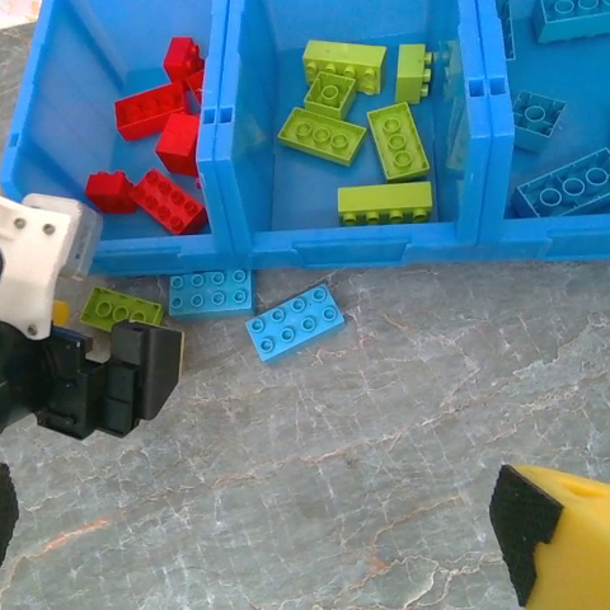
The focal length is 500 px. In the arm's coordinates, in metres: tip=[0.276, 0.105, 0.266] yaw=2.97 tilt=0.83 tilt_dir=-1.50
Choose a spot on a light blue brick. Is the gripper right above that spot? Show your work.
Light blue brick: pixel (212, 292)
Going straight down, the gripper lands at: (349, 483)
Error right in the image: about -0.090 m
Error up in the image: about 0.134 m
Image right, in the arm's axes = (cos(yaw), sin(yaw)) = (cos(2.97), sin(2.97)) = (-0.985, 0.171)
Image up, in the arm's axes = (-sin(yaw), cos(yaw)) = (-0.171, -0.985)
Move = error right * image right + error up * image up = -0.090 * (-0.985, 0.171) + 0.134 * (-0.171, -0.985) = (0.066, -0.147) m
Goal = tip + move = (0.276, 0.105) + (0.066, -0.147) = (0.342, -0.042) m
Distance to move = sqrt(0.066^2 + (-0.147)^2) = 0.161 m
Lined up (within 0.02 m)? 0.161 >= 0.02, so no
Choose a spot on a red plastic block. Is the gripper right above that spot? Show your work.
Red plastic block: pixel (156, 193)
Going straight down, the gripper lands at: (349, 483)
Error right in the image: about -0.139 m
Error up in the image: about 0.223 m
Image right, in the arm's axes = (cos(yaw), sin(yaw)) = (cos(2.97), sin(2.97)) = (-0.985, 0.171)
Image up, in the arm's axes = (-sin(yaw), cos(yaw)) = (-0.171, -0.985)
Move = error right * image right + error up * image up = -0.139 * (-0.985, 0.171) + 0.223 * (-0.171, -0.985) = (0.099, -0.243) m
Goal = tip + move = (0.276, 0.105) + (0.099, -0.243) = (0.375, -0.138) m
Distance to move = sqrt(0.099^2 + (-0.243)^2) = 0.262 m
Lined up (within 0.02 m)? 0.262 >= 0.02, so no
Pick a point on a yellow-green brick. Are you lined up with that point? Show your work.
Yellow-green brick: pixel (381, 203)
Going straight down, the gripper lands at: (349, 483)
Error right in the image: about 0.036 m
Error up in the image: about 0.183 m
Image right, in the arm's axes = (cos(yaw), sin(yaw)) = (cos(2.97), sin(2.97)) = (-0.985, 0.171)
Image up, in the arm's axes = (-sin(yaw), cos(yaw)) = (-0.171, -0.985)
Move = error right * image right + error up * image up = 0.036 * (-0.985, 0.171) + 0.183 * (-0.171, -0.985) = (-0.067, -0.174) m
Goal = tip + move = (0.276, 0.105) + (-0.067, -0.174) = (0.209, -0.069) m
Distance to move = sqrt((-0.067)^2 + (-0.174)^2) = 0.186 m
Lined up (within 0.02 m)? 0.186 >= 0.02, so no
